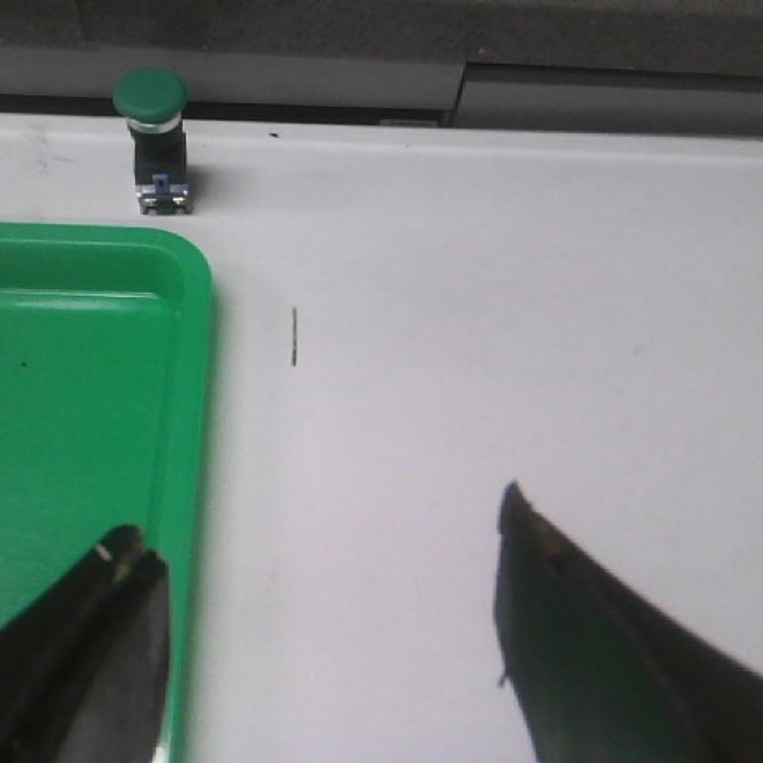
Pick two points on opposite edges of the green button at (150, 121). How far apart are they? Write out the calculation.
Actual span: about 7.7 cm
Edges: (149, 68), (153, 210)
Apparent span = sqrt((153 - 149)^2 + (210 - 68)^2) = 142 px
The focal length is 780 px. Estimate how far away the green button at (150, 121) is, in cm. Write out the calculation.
Depth = focal length * actual span / apparent span = 780 * 7.7 / 142 = 42.3 cm
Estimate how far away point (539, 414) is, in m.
0.40
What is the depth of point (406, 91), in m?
0.50
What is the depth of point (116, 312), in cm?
42.0
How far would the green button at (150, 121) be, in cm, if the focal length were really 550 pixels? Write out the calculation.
Depth = focal length * actual span / apparent span = 550 * 7.7 / 142 = 29.8 cm
